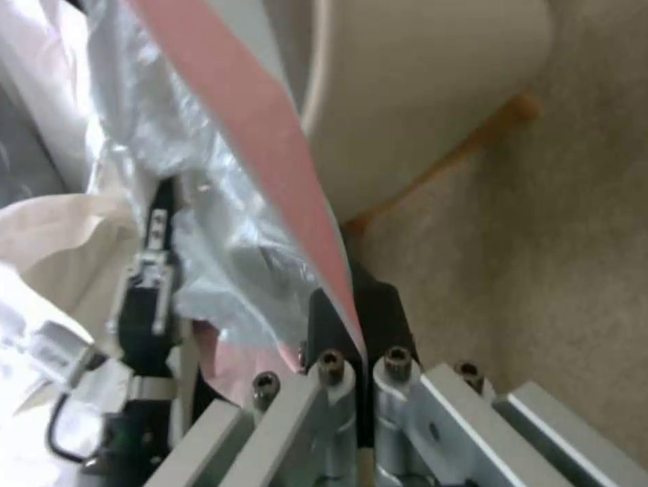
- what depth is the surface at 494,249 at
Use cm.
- Approx. 51.9 centimetres.
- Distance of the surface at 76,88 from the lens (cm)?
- Approx. 61.2 centimetres.
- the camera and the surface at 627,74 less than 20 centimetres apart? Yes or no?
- No.
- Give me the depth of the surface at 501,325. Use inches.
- Approx. 19.3 inches.
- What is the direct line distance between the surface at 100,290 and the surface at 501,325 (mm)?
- Approx. 552 millimetres.
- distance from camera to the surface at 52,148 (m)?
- Approx. 0.630 metres.
